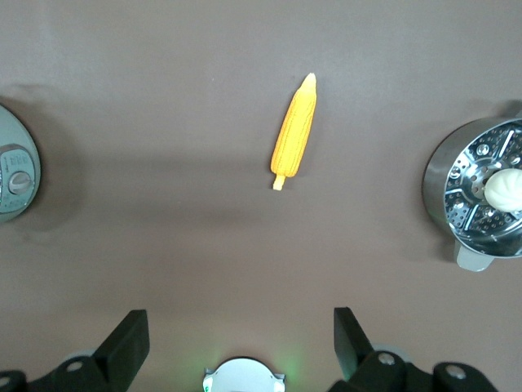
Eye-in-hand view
How far must I push the gripper forward so the fingertips line up with the corn? -> Roughly 39.3 centimetres.
to point at the corn how must the gripper move in left right and up down -> Right by 6.5 centimetres, up by 11.4 centimetres.
